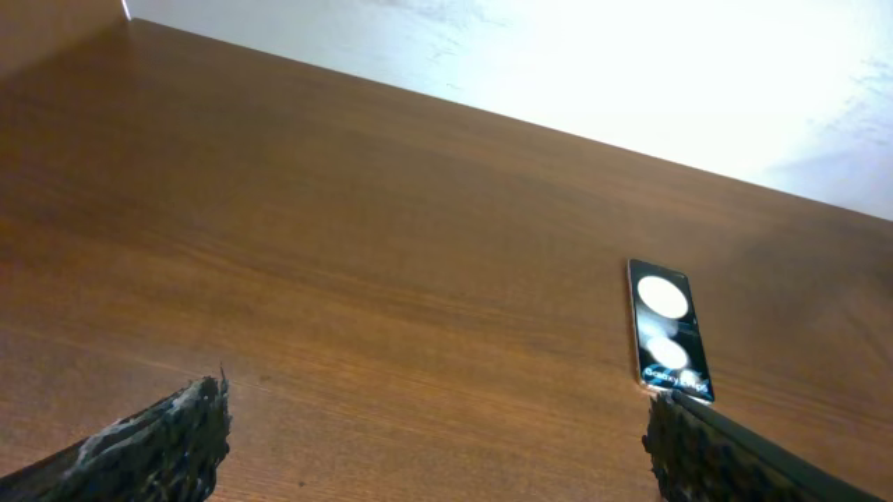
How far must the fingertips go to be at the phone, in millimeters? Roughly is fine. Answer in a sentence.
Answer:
From the fingertips, the distance to the phone comes to 409 millimetres.
